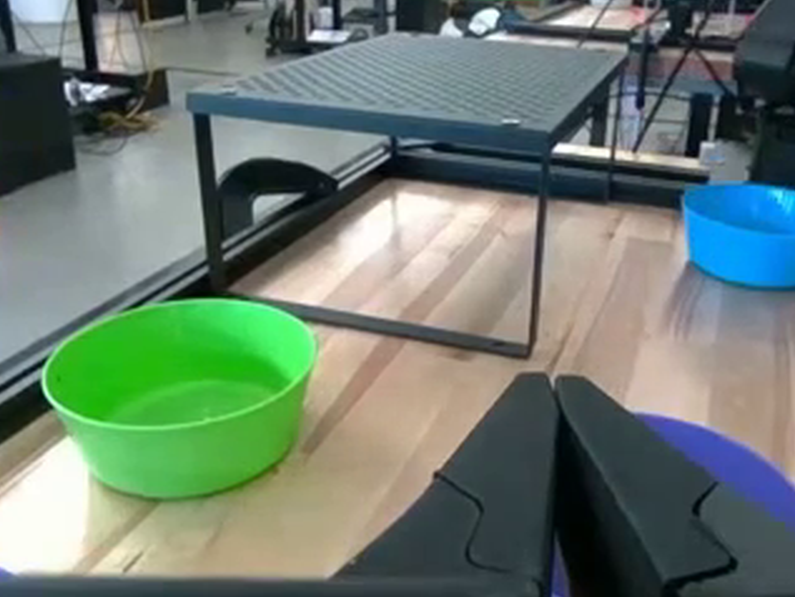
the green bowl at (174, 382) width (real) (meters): 0.11
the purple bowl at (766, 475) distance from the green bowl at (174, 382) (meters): 0.29
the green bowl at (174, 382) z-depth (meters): 0.42
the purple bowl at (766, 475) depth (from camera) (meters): 0.31
